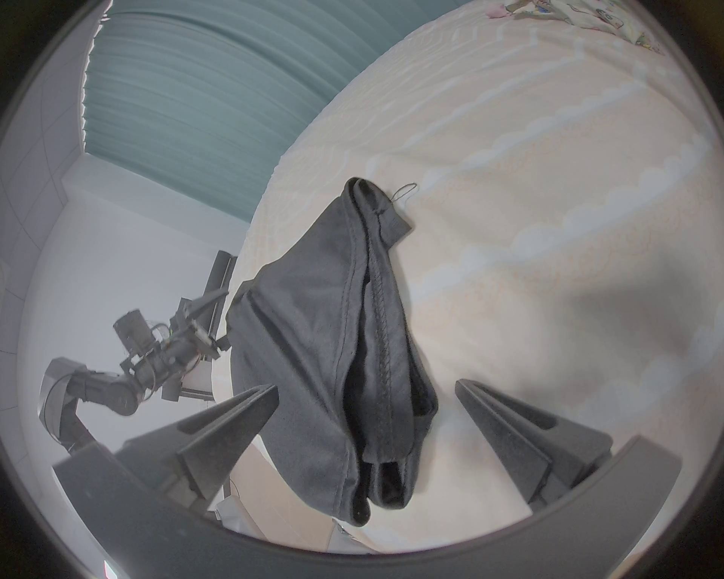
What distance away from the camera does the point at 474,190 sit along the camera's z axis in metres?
0.101

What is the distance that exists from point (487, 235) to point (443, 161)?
0.076 meters

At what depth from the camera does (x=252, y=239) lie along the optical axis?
24.52 inches

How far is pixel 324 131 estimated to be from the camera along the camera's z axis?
460mm

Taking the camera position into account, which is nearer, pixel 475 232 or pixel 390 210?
pixel 475 232

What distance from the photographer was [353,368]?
0.355ft

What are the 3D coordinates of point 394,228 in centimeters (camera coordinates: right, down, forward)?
(2.3, -4.3, 13.3)

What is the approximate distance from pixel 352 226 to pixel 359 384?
109 millimetres

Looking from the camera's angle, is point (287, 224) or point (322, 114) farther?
point (322, 114)

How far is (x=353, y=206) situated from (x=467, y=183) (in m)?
0.085

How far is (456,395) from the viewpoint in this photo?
3.04 inches

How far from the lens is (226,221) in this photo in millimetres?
1946

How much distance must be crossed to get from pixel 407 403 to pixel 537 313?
0.235 feet

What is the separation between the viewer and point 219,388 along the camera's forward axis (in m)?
0.418

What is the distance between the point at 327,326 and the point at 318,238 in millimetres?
84

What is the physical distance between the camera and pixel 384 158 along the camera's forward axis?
17.8 centimetres

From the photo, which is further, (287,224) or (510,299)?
(287,224)

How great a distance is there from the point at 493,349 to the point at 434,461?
0.195 feet

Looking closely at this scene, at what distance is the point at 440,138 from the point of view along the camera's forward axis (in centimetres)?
13.4

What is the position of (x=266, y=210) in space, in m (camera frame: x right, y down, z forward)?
(-0.338, -0.278, 0.624)

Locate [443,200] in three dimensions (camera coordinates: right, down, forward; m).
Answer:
(0.054, -0.058, 0.115)

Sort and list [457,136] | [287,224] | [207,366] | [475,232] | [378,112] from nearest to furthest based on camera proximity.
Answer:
[475,232], [457,136], [378,112], [287,224], [207,366]

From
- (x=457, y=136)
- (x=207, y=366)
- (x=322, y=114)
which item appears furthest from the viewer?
(x=207, y=366)
